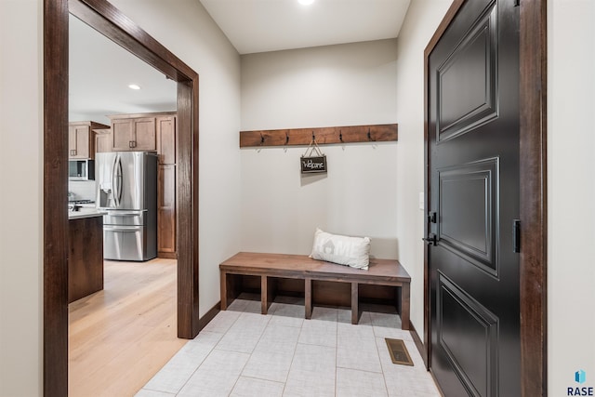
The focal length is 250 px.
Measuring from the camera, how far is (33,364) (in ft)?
3.31

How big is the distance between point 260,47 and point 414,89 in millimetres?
1802

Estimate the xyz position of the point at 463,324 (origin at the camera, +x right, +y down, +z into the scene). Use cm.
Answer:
(81, 62, 124)

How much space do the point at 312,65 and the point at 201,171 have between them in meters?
1.76

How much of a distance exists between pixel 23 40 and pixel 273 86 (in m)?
2.25

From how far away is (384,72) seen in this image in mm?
2740

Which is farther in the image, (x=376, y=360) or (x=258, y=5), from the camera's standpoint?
(x=258, y=5)

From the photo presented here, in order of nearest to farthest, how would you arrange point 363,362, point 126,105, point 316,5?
point 363,362 < point 316,5 < point 126,105

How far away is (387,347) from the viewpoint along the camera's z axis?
1.97 metres

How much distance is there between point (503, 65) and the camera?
0.93 m

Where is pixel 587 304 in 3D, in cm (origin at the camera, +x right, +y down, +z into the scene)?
(71, 26, 62)

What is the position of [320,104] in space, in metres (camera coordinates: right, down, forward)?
(0.26, -1.06, 2.86)

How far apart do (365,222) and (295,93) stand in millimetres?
1676

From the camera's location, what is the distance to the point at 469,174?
3.89 ft

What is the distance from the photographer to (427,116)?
67.2 inches

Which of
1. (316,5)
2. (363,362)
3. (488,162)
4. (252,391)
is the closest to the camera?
(488,162)

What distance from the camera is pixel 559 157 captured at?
696 mm

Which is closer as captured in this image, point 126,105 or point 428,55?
point 428,55

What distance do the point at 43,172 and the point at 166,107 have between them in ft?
15.0

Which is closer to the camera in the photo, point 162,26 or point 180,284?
point 162,26

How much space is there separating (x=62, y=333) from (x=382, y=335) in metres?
2.11

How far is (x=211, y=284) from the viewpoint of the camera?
7.89 ft

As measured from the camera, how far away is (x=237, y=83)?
2.96 m
